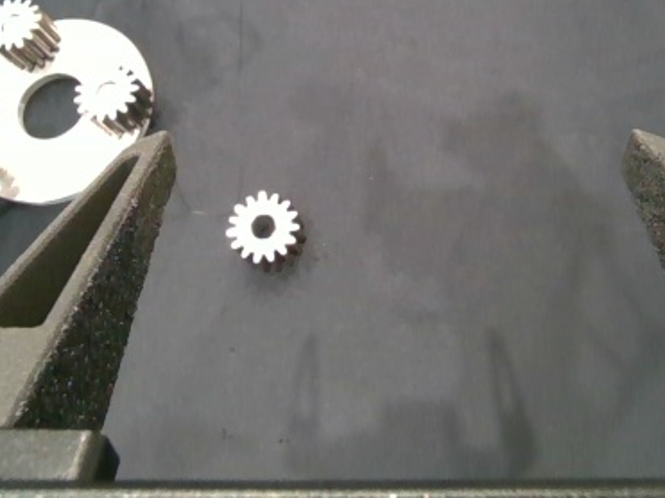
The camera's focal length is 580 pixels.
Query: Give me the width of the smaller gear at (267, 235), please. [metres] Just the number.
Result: 0.044
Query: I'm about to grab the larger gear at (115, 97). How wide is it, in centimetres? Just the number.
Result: 4.4
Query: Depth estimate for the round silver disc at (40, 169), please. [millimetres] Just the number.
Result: 382
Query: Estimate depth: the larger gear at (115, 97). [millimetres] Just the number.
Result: 365
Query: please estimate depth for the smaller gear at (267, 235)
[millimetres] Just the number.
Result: 351
